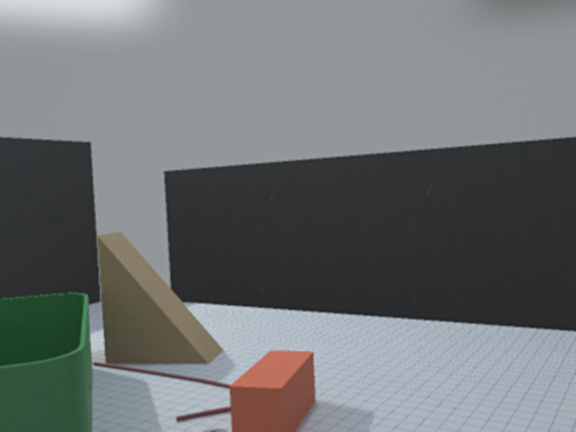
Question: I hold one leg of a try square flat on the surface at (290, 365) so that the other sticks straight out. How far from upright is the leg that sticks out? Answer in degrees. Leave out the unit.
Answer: 1

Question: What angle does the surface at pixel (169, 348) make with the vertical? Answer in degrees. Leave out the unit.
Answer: 0

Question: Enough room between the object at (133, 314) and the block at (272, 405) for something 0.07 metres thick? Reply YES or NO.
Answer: YES

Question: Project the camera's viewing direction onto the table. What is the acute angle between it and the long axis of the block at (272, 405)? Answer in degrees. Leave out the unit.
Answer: 16

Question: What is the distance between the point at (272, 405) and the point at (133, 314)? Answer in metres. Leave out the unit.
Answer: 0.28

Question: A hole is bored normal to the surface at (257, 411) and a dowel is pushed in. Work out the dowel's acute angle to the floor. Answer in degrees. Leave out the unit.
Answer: 0

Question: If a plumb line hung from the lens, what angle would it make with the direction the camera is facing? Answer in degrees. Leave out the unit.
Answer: 88

